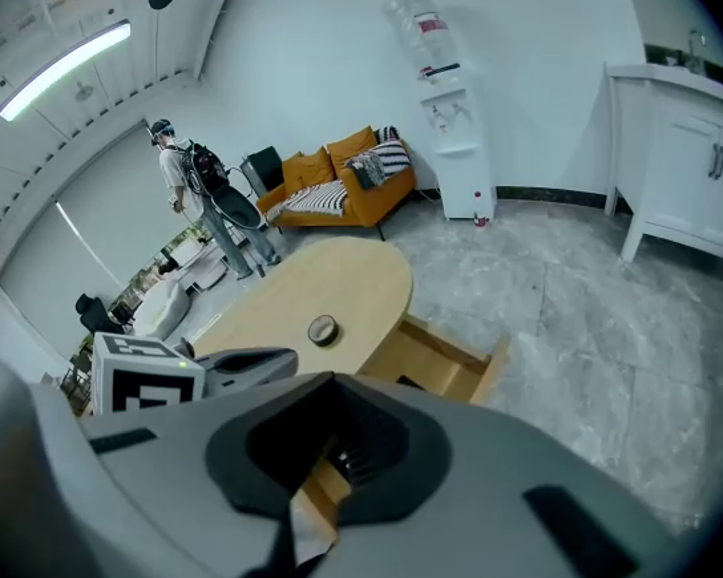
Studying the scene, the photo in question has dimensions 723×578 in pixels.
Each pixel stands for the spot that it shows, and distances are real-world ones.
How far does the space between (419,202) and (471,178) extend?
61.6 cm

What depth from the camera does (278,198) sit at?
6.933 feet

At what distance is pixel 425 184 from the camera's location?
1.422m

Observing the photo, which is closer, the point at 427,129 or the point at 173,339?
the point at 427,129

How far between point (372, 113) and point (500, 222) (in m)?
1.150

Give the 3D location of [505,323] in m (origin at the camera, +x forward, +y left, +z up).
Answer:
(0.654, -0.520, -0.127)

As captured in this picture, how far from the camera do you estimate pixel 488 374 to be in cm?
24.4

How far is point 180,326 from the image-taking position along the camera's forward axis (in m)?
1.717

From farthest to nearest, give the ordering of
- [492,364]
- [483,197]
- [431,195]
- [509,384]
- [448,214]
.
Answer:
[431,195]
[448,214]
[483,197]
[509,384]
[492,364]

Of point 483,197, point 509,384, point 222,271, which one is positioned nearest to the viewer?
point 509,384

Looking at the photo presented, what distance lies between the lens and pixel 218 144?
198.0 centimetres

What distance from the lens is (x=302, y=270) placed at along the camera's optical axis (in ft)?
1.773

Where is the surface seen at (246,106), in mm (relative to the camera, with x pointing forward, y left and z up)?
(1625, 1304, 2161)

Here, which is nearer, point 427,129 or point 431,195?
point 427,129

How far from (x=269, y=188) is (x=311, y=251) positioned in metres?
2.106

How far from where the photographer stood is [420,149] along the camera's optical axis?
1.233 m

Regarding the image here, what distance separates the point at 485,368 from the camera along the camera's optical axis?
281 mm

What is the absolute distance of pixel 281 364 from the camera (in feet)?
0.645

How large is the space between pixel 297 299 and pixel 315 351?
16.4cm

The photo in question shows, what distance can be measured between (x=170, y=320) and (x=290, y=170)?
2.181m

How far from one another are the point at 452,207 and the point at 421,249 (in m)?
0.334

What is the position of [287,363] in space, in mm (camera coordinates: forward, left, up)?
(205, 79, -82)
